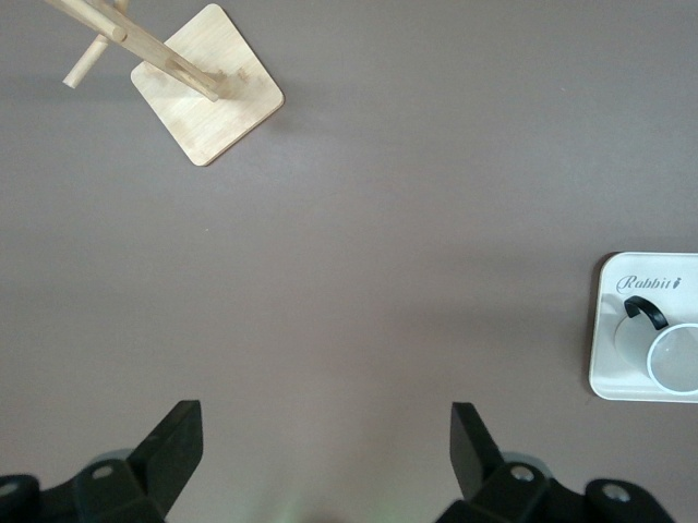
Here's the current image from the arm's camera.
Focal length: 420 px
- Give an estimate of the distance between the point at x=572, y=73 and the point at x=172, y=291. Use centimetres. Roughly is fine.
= 64
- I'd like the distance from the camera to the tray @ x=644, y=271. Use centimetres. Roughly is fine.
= 59
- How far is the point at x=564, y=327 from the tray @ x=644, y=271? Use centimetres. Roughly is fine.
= 13
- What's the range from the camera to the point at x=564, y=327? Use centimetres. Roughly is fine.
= 62
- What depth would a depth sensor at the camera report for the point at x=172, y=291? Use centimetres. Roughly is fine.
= 64
